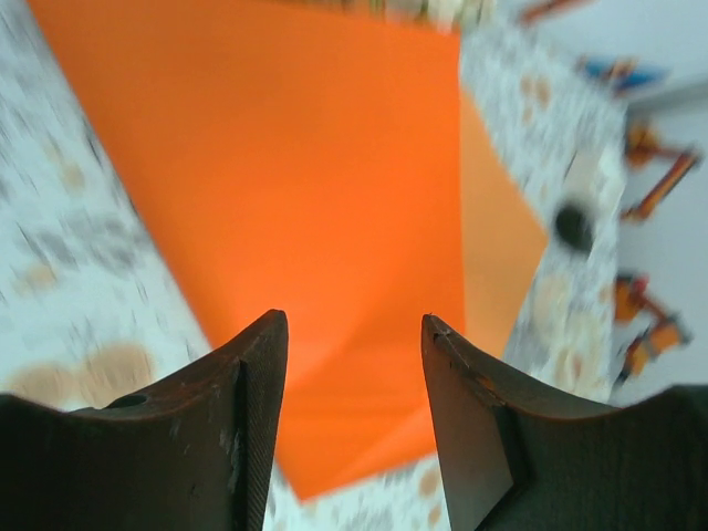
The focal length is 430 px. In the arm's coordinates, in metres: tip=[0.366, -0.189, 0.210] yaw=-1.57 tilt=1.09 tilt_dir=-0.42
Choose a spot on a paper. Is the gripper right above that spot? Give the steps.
Paper: pixel (311, 165)
Where the gripper would land: (182, 309)
Offset right in the picture ≈ 0.066 m
Offset up in the picture ≈ 0.100 m
Picture right, in the arm's axes = (cos(yaw), sin(yaw)) = (cos(-1.57), sin(-1.57)) = (0.001, -1.000)
Picture up, in the arm's axes = (-sin(yaw), cos(yaw)) = (1.000, 0.001)
Move = offset right × picture right + offset up × picture up = 0.066 × (0.001, -1.000) + 0.100 × (1.000, 0.001) = (0.100, -0.066) m
Goal = tip + move = (0.366, -0.189) + (0.100, -0.066) = (0.466, -0.255) m
Length of the move = √(0.100² + (-0.066)²) = 0.120 m
Lined up (within 0.02 m)? 0.120 ≥ 0.02, so no
